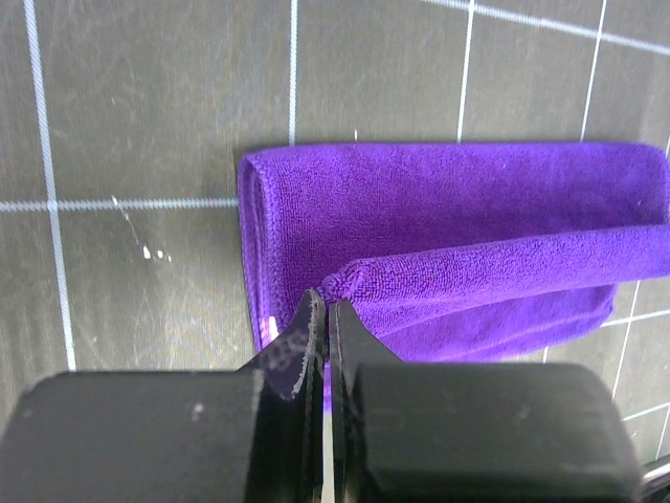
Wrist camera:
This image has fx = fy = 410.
How far does the camera sit from the table at (x=157, y=106)?
Its depth is about 0.177 m.
Looking at this photo, what's the depth of the purple towel at (x=451, y=210)?
Somewhere near 0.234 m.
Roughly how much farther back than pixel (x=121, y=385) is pixel (x=4, y=367)?
Around 0.142 m deeper.
Estimate, in the real 3D scene, the distance from the purple towel at (x=451, y=210) to pixel (x=18, y=471).
approx 0.227 m
Work out how far pixel (x=587, y=322) is from the camera's viewpoint.
The depth is 0.320 m.
